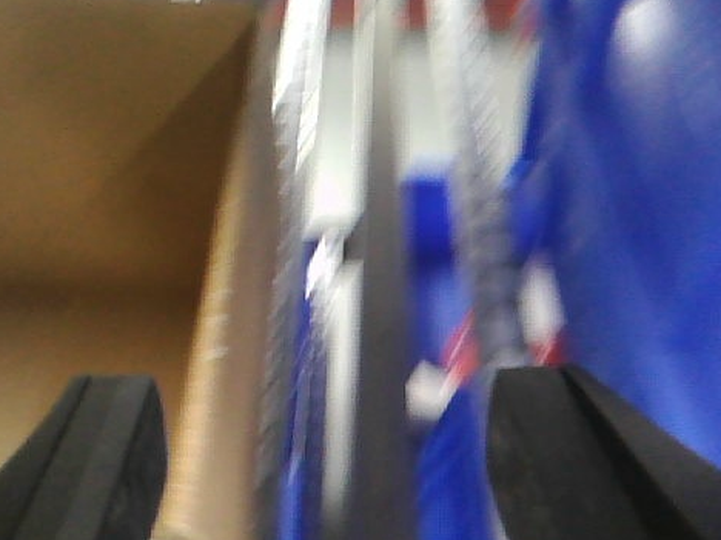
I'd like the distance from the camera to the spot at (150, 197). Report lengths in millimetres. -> 459
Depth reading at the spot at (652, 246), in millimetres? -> 341
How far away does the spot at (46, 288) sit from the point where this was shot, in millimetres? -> 511
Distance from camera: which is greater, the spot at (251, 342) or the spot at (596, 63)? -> spot at (596, 63)
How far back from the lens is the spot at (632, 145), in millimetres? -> 375
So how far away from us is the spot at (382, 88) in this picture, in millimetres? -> 734
